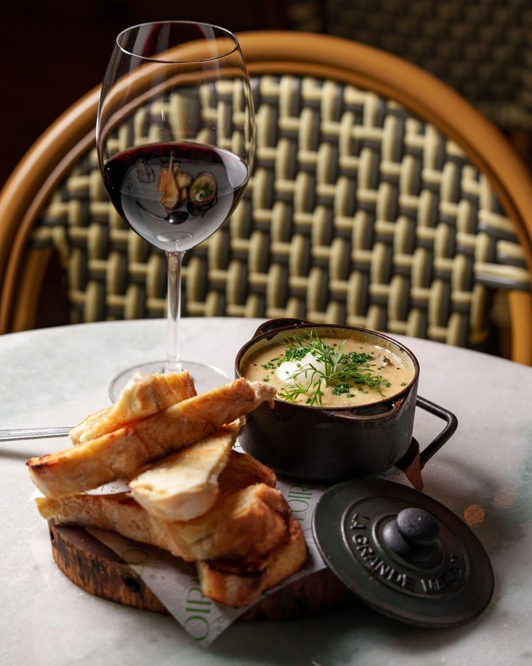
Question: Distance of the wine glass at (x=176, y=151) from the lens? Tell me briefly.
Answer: The wine glass at (x=176, y=151) sits 80cm from the camera.

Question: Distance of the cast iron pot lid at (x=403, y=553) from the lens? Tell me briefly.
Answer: The cast iron pot lid at (x=403, y=553) sits 63cm from the camera.

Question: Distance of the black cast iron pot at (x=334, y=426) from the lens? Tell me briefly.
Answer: The black cast iron pot at (x=334, y=426) sits 68cm from the camera.

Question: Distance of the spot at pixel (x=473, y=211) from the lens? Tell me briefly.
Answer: The spot at pixel (x=473, y=211) sits 110cm from the camera.

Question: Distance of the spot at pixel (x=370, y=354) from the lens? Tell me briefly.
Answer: The spot at pixel (x=370, y=354) sits 77cm from the camera.

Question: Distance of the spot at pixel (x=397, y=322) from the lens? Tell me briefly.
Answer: The spot at pixel (x=397, y=322) sits 114cm from the camera.

